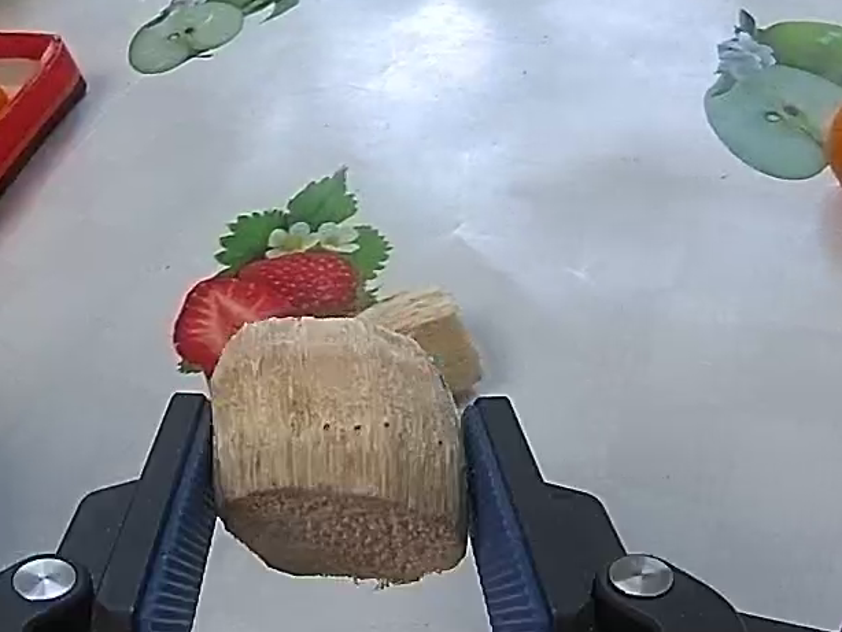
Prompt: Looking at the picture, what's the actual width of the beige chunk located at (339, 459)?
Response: 3.2 cm.

